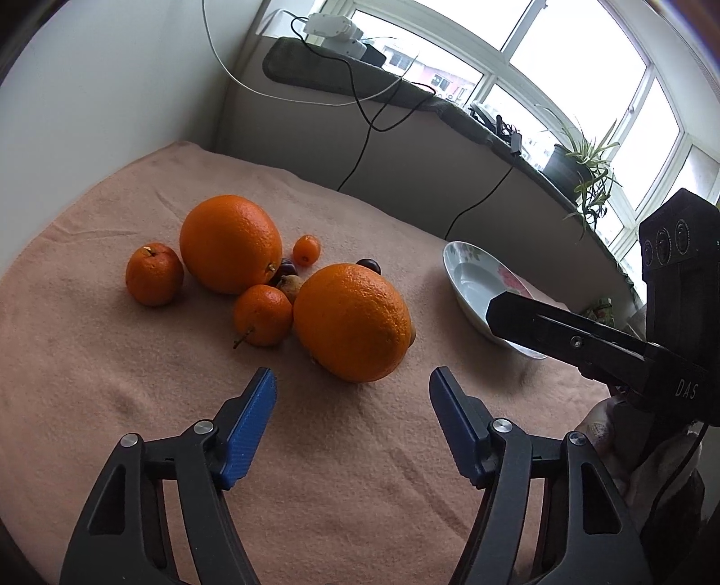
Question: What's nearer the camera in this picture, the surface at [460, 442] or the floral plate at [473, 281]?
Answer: That would be the surface at [460, 442].

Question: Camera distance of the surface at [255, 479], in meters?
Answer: It's about 0.107 m away.

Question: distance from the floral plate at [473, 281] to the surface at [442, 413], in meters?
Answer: The distance is about 0.271 m.

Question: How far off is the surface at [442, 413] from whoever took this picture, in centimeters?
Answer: About 9.8 cm.

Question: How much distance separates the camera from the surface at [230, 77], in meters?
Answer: I'd say 0.328 m.

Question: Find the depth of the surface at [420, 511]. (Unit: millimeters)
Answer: That's 123 mm.

